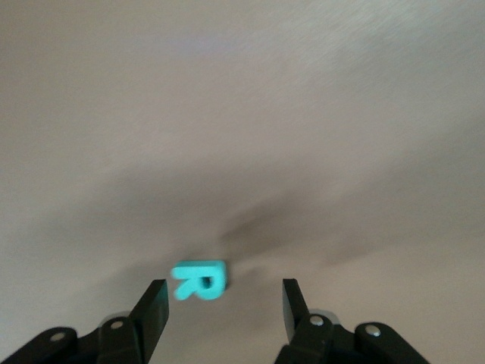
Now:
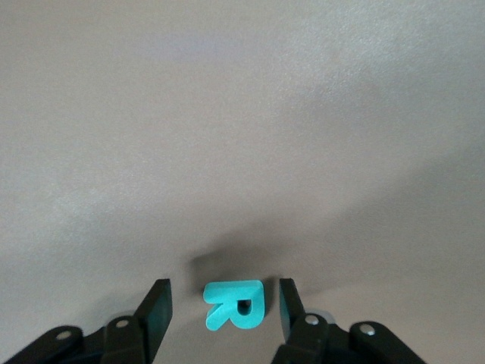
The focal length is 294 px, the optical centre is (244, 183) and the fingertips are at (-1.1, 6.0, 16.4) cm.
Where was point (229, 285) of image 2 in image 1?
[195, 264]
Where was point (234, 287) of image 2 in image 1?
[199, 266]
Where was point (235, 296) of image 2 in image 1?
[200, 274]
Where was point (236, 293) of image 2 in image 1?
[201, 271]
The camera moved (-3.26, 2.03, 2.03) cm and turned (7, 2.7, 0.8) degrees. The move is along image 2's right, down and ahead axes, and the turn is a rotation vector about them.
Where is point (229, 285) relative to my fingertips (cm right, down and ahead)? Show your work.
In image 1: (195, 264)
Lens distortion: small
Corrected for the turn = (195, 264) rotated by (-7, -2.7, -0.8) degrees = (180, 306)
Disparity in x = 180 - 229 = -49 px
Pixels from centre = 180 - 244 = -64 px
Depth = (focal length * move right - pixels from centre * move ahead) / disparity = (294 * (-3.26) - (-64) * 2.03) / (-49) = (-958.44 - (-129.92)) / (-49) = -828.52 / (-49) = 16.9 cm
Right of the camera = (x - centre x) * depth / focal length = (229 - 244) * 16.9 / 294 = -0.9 cm
Down from the camera = (y - centre y) * depth / focal length = (285 - 183) * 16.9 / 294 = 5.9 cm
Offset = (right, down, depth) - fingertips = (-0.9, 5.9, 16.9) - (-1.1, 6.0, 16.4) = (0.2, -0.1, 0.5) cm
Between the fingers? maybe
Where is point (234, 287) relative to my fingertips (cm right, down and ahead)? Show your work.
In image 1: (199, 266)
Lens distortion: small
Corrected for the turn = (199, 266) rotated by (-7, -2.7, -0.8) degrees = (184, 308)
Disparity in x = 184 - 234 = -50 px
Pixels from centre = 184 - 244 = -60 px
Depth = (focal length * move right - pixels from centre * move ahead) / disparity = (294 * (-3.26) - (-60) * 2.03) / (-50) = (-958.44 - (-121.8)) / (-50) = -836.64 / (-50) = 16.7 cm
Right of the camera = (x - centre x) * depth / focal length = (234 - 244) * 16.7 / 294 = -0.6 cm
Down from the camera = (y - centre y) * depth / focal length = (287 - 183) * 16.7 / 294 = 5.9 cm
Offset = (right, down, depth) - fingertips = (-0.6, 5.9, 16.7) - (-1.1, 6.0, 16.4) = (0.5, -0.1, 0.3) cm
Between the fingers? yes
